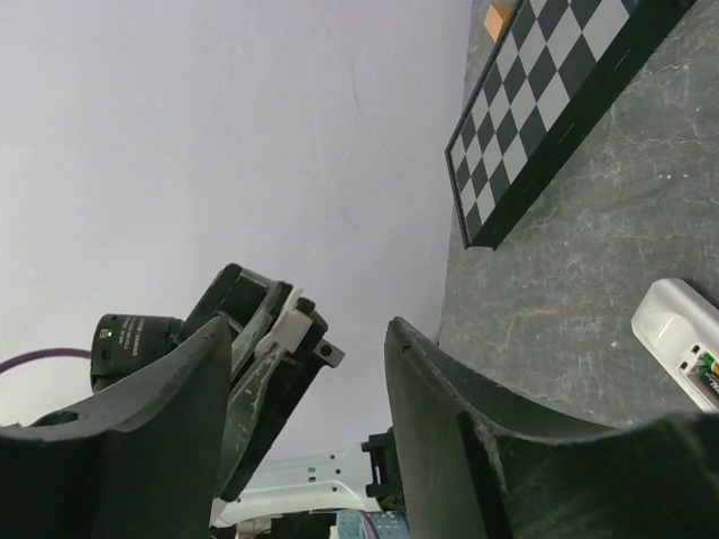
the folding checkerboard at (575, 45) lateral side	Right.
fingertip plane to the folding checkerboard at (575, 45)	296 mm.
